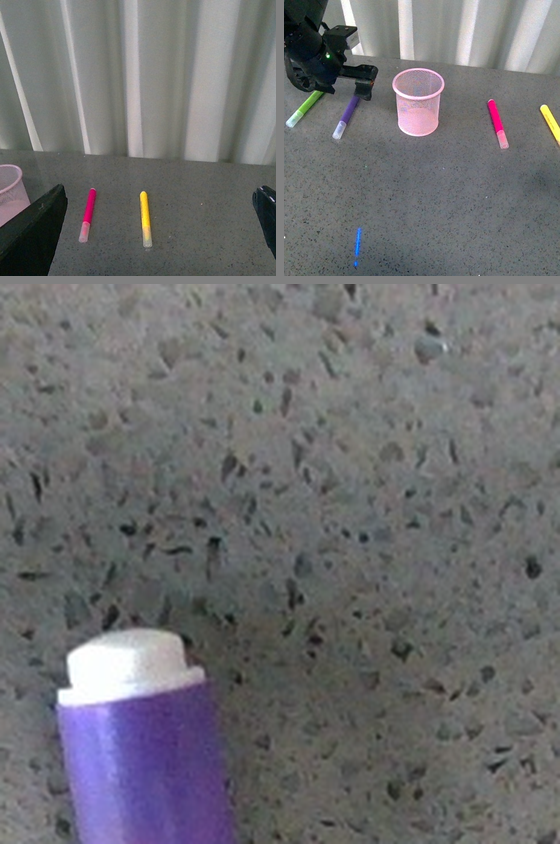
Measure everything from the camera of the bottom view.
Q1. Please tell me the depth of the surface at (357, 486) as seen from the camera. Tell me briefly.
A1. 13.1 centimetres from the camera.

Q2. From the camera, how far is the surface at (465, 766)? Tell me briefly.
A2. Maybe 13.1 centimetres.

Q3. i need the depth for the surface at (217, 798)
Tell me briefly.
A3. 11.7 centimetres.

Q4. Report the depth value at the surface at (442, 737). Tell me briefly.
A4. Roughly 13.1 centimetres.

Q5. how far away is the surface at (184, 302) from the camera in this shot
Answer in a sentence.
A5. Its depth is about 12.8 centimetres.

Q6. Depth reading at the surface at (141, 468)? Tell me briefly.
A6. 12.6 centimetres.

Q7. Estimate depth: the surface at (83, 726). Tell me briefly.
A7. Estimated at 11.5 centimetres.

